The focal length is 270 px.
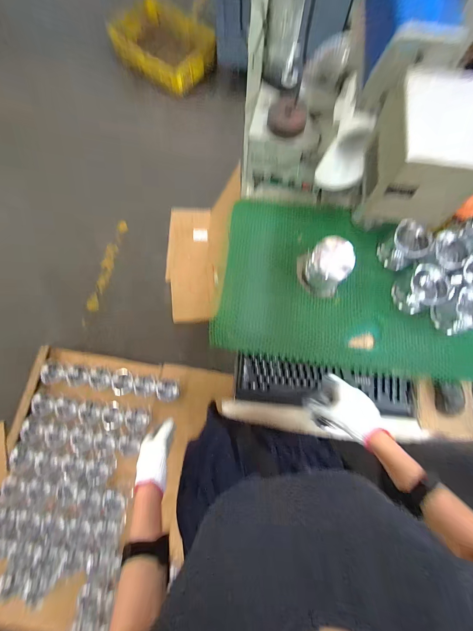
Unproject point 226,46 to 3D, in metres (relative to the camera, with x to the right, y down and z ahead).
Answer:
(-0.060, -1.641, 1.631)

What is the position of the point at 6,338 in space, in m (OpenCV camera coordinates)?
(-1.192, 0.117, 1.384)

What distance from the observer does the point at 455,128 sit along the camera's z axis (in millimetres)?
511

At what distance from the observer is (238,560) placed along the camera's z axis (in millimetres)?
219

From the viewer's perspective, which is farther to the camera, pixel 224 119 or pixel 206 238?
pixel 224 119

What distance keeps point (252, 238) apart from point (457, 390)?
650mm

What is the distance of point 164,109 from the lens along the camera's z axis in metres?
1.821

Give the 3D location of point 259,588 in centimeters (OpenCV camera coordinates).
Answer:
(1.7, 20.4, 20.0)

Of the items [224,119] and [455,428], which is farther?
[224,119]

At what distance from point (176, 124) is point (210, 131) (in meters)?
0.242

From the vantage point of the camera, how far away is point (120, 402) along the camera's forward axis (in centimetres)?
117.1

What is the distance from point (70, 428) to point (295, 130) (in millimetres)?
1335

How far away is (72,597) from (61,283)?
4.760ft

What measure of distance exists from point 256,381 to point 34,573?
3.882 feet

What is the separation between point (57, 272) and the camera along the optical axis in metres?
1.605

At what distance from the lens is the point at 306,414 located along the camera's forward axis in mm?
691

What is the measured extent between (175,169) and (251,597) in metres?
2.270

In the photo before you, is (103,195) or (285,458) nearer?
(285,458)

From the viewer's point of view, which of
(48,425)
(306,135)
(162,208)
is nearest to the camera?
(306,135)

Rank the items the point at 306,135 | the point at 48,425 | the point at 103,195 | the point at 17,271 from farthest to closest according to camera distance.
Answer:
the point at 103,195 → the point at 17,271 → the point at 48,425 → the point at 306,135

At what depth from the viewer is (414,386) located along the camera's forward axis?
2.297 ft

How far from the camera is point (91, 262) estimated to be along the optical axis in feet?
5.723

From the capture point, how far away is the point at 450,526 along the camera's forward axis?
1.179ft
